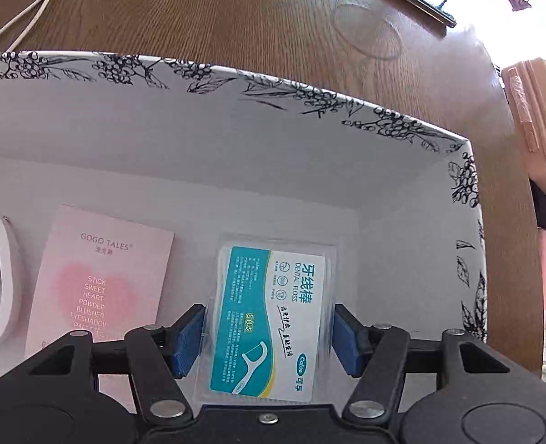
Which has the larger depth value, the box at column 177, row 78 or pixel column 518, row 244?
Pixel column 518, row 244.
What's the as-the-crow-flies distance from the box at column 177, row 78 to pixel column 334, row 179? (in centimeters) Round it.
9cm.
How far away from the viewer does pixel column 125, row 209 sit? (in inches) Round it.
6in.
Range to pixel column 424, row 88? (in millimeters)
258mm.
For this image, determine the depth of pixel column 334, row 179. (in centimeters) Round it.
16cm.
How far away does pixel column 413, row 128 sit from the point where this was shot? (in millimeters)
113mm.
